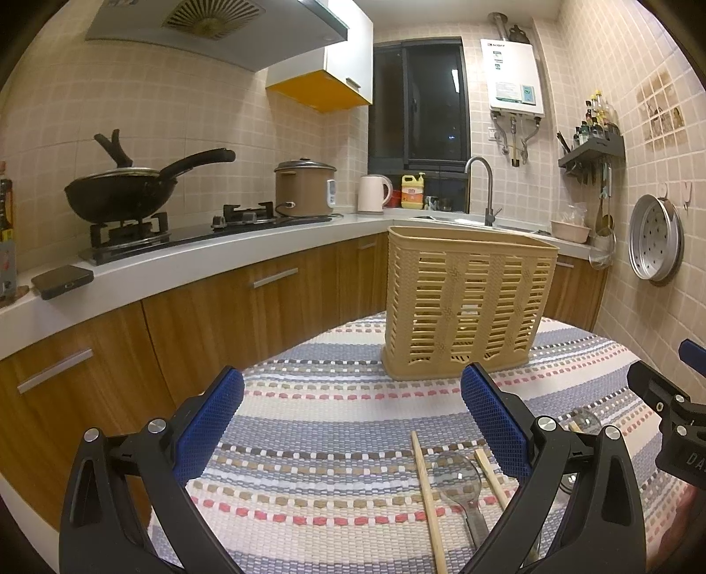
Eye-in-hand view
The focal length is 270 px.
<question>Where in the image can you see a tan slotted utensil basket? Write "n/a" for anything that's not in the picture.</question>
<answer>column 468, row 309</answer>
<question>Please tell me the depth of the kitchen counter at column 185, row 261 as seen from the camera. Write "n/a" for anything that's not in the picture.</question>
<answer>About 36.2 centimeters</answer>
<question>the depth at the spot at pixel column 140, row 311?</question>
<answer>About 30.6 centimeters</answer>
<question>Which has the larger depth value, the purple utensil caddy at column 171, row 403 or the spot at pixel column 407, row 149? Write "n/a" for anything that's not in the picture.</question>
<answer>n/a</answer>
